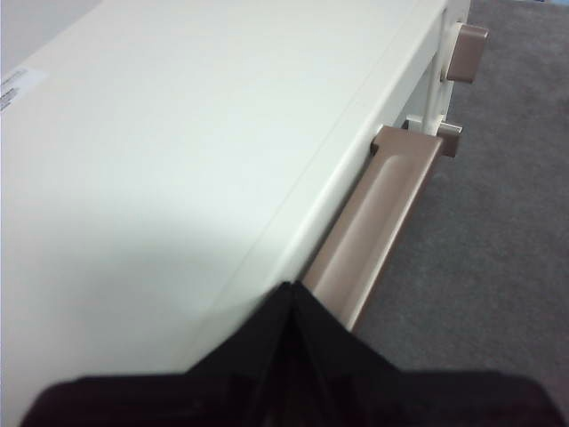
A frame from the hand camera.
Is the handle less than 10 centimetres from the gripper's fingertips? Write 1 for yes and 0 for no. 1
